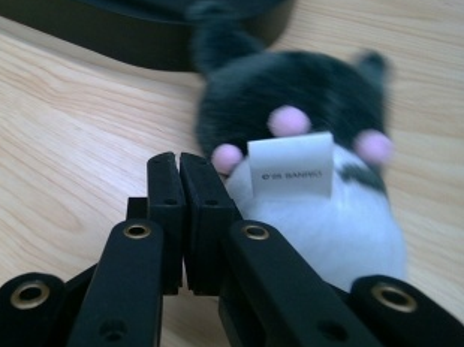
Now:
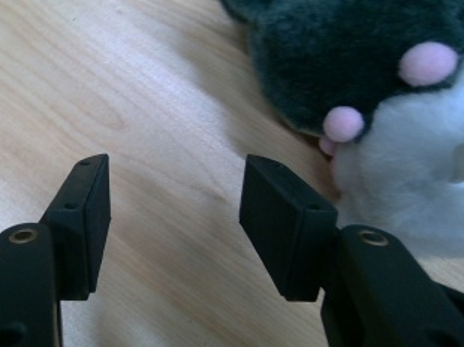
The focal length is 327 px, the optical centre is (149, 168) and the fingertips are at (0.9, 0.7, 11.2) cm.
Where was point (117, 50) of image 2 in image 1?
[75, 159]
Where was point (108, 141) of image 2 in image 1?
[66, 243]
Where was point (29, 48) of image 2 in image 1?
out of view
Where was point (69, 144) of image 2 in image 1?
[28, 249]
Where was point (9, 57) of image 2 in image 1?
out of view
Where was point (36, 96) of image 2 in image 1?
out of view
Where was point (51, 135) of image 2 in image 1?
[10, 242]
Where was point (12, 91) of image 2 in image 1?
out of view
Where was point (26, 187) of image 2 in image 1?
out of view
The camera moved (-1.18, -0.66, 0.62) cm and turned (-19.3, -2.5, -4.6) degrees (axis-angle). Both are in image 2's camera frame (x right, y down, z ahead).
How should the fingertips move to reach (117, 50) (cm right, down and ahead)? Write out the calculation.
In image 1: (75, 159)
Lens distortion: small
Without the rotation = (75, 159) rotated by (19.3, 2.5, 4.6) degrees = (91, 38)
Disparity in x = 91 - 117 = -26 px
Pixels from centre = 91 - 149 = -58 px
Depth = (focal length * move right - pixels from centre * move ahead) / disparity = (327 * (-1.18) - (-58) * 0.62) / (-26) = (-385.86 - (-35.96)) / (-26) = -349.9 / (-26) = 13.5 cm
Right of the camera = (x - centre x) * depth / focal length = (117 - 149) * 13.5 / 327 = -1.3 cm
Down from the camera = (y - centre y) * depth / focal length = (50 - 168) * 13.5 / 327 = -4.9 cm
Offset = (right, down, depth) - fingertips = (-1.3, -4.9, 13.5) - (0.9, 0.7, 11.2) = (-2.2, -5.6, 2.3) cm
Would the fingertips close on that exact spot? no
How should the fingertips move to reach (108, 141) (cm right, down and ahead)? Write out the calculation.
In image 1: (66, 243)
Lens distortion: small
Without the rotation = (66, 243) rotated by (19.3, 2.5, 4.6) degrees = (81, 125)
Disparity in x = 81 - 108 = -27 px
Pixels from centre = 81 - 149 = -68 px
Depth = (focal length * move right - pixels from centre * move ahead) / disparity = (327 * (-1.18) - (-68) * 0.62) / (-27) = (-385.86 - (-42.16)) / (-27) = -343.7 / (-27) = 12.7 cm
Right of the camera = (x - centre x) * depth / focal length = (108 - 149) * 12.7 / 327 = -1.6 cm
Down from the camera = (y - centre y) * depth / focal length = (141 - 168) * 12.7 / 327 = -1.0 cm
Offset = (right, down, depth) - fingertips = (-1.6, -1.0, 12.7) - (0.9, 0.7, 11.2) = (-2.5, -1.7, 1.5) cm
Would the fingertips close on that exact spot? no
